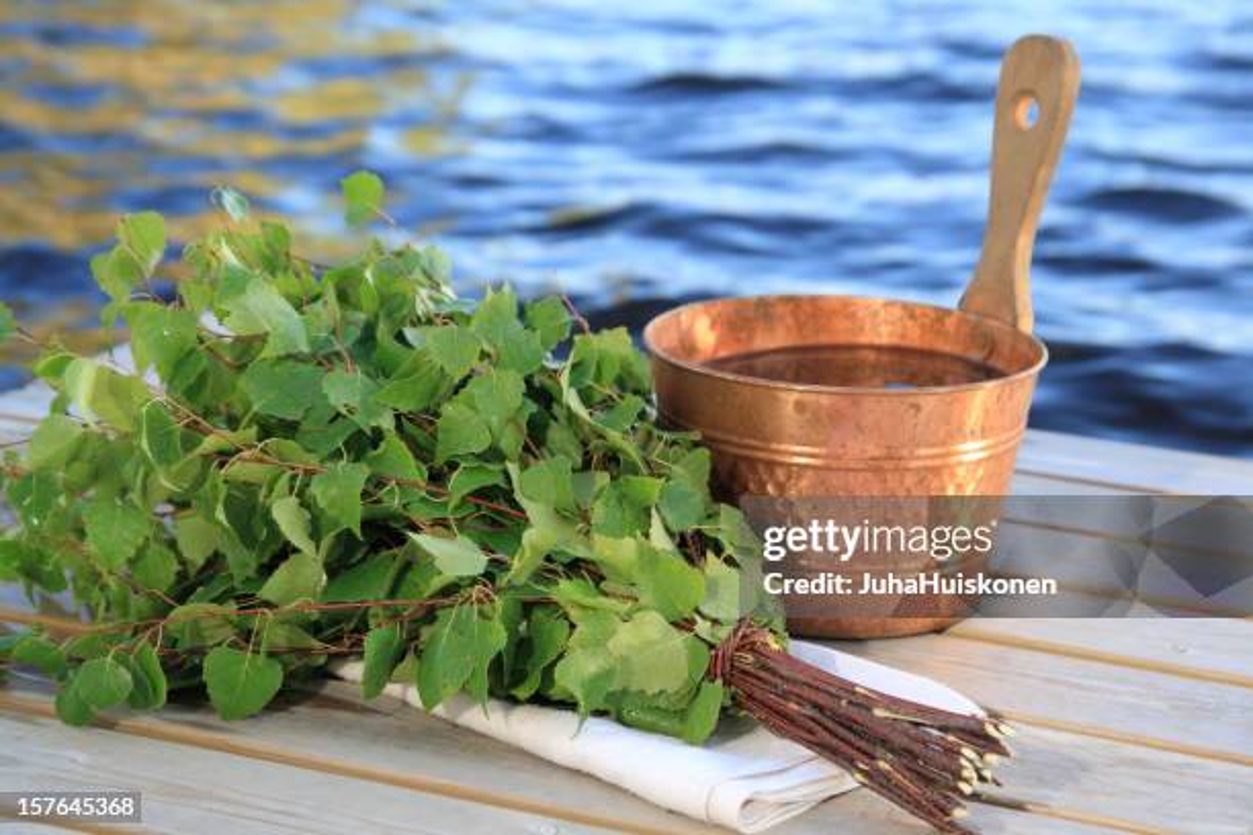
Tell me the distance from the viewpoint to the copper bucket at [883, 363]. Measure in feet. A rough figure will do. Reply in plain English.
In camera coordinates, the copper bucket at [883, 363] has a depth of 5 ft.

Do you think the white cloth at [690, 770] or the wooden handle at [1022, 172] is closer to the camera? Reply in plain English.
Looking at the white cloth at [690, 770] and the wooden handle at [1022, 172], what sits nearer the lens is the white cloth.

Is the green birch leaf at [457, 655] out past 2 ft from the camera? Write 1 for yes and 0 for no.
1

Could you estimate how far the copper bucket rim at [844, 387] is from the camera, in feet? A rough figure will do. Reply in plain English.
From the viewpoint of this photo, the copper bucket rim at [844, 387] is 5 ft away.

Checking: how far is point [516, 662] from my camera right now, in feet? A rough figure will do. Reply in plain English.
From where the picture was taken, point [516, 662] is about 5 ft away.

